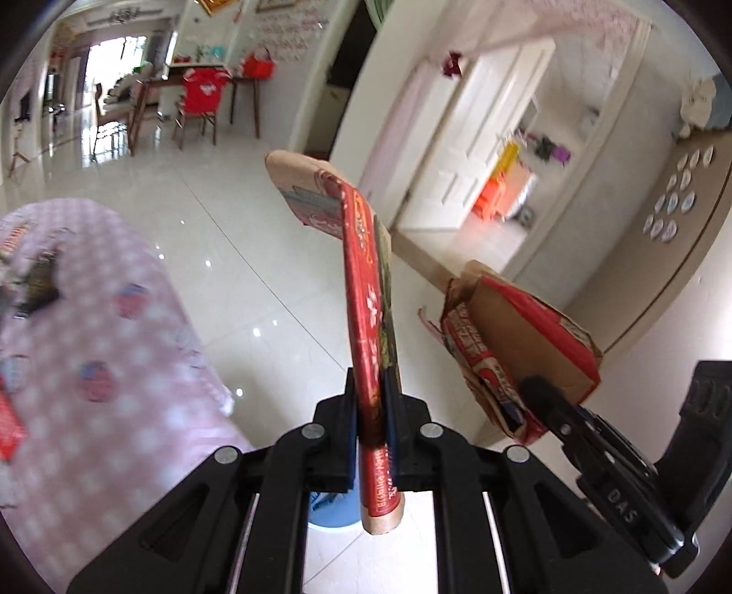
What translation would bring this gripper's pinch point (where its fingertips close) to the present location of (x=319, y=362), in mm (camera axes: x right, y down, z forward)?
(-169, 165, 832)

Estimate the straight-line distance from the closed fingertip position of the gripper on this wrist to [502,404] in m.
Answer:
0.08

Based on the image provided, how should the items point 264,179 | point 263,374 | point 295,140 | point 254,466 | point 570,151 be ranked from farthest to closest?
1. point 570,151
2. point 295,140
3. point 264,179
4. point 263,374
5. point 254,466

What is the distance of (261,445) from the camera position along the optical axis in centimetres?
69.1

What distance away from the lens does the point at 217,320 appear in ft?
3.01

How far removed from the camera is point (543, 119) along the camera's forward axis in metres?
2.74

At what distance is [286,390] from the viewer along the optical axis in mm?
844

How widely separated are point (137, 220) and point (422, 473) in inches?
67.53

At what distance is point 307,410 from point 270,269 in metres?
0.66

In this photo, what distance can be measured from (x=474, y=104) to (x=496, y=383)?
1818mm

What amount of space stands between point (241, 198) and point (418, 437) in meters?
1.81

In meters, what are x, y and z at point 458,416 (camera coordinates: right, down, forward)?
(0.351, 0.432, 0.997)

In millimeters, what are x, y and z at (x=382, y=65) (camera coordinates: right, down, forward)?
(77, -1284, 1097)

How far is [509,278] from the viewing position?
4.092ft

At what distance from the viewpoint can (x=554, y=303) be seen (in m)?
1.14

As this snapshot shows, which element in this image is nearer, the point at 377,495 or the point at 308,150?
the point at 377,495

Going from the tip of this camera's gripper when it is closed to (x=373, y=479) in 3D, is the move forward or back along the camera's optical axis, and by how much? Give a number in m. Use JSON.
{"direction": "back", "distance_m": 0.042}

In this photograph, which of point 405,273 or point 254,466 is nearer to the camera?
point 254,466

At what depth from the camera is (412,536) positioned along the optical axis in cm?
62.5

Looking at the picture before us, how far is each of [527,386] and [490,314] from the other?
0.05 meters

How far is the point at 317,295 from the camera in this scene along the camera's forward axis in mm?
1182

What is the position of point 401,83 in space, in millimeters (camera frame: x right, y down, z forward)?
(171, -1128, 1099)

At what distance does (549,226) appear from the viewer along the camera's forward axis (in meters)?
1.03

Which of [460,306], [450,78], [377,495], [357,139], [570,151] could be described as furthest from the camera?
[570,151]

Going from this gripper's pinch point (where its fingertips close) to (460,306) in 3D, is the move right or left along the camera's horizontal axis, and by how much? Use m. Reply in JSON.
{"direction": "right", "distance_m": 0.059}

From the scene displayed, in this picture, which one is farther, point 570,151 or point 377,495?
point 570,151

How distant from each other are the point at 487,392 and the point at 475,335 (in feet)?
0.12
